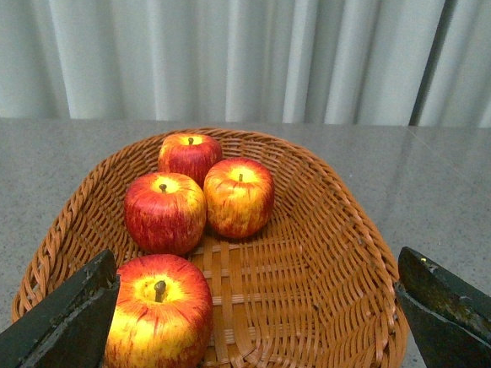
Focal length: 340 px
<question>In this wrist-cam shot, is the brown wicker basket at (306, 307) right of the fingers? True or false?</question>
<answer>true</answer>
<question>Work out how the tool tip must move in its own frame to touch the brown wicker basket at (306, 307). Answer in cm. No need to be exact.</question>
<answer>6 centimetres to the right, then 14 centimetres down, then 9 centimetres forward</answer>
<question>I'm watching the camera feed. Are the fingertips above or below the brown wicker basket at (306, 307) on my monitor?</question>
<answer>above</answer>
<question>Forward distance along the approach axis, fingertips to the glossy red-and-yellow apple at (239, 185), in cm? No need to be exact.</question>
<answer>17 centimetres</answer>
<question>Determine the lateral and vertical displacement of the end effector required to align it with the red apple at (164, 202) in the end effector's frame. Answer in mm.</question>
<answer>53 millimetres to the left, then 77 millimetres down</answer>
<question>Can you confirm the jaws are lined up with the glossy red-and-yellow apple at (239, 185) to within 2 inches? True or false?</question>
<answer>false</answer>
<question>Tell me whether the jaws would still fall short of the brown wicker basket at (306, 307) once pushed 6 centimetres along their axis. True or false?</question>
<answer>true</answer>
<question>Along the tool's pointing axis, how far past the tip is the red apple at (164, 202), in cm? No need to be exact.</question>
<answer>14 centimetres</answer>
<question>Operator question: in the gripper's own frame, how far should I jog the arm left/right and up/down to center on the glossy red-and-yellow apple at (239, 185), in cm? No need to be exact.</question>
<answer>1 centimetre to the right; 8 centimetres down</answer>
